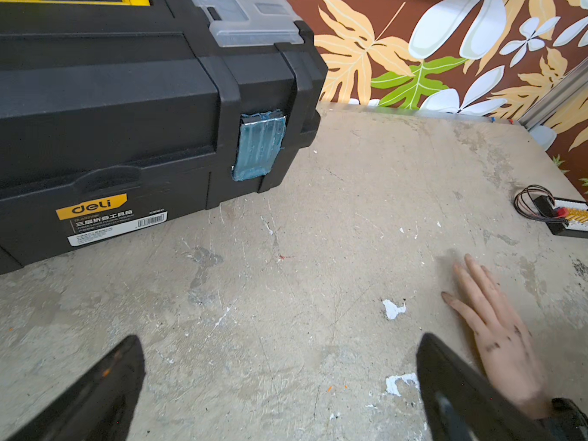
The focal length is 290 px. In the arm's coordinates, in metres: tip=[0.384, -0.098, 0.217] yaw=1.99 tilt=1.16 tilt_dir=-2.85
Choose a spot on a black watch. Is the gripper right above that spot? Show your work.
Black watch: at (568, 425)
Going straight down, the gripper lands at: (220, 402)
Error right in the picture ≈ 0.304 m
Error up in the picture ≈ -0.015 m
Picture right, in the arm's axes = (cos(yaw), sin(yaw)) = (cos(1.99), sin(1.99)) = (-0.407, 0.913)
Picture up, in the arm's axes = (-sin(yaw), cos(yaw)) = (-0.913, -0.407)
Move = error right · picture right + error up · picture up = 0.304 · (-0.407, 0.913) + (-0.015) · (-0.913, -0.407) = (-0.110, 0.284) m
New position = tip + move = (0.384, -0.098) + (-0.110, 0.284) = (0.274, 0.186) m
Distance to move = √((-0.110)² + 0.284²) = 0.305 m
Lined up (within 0.02 m)? 0.305 ≥ 0.02, so no
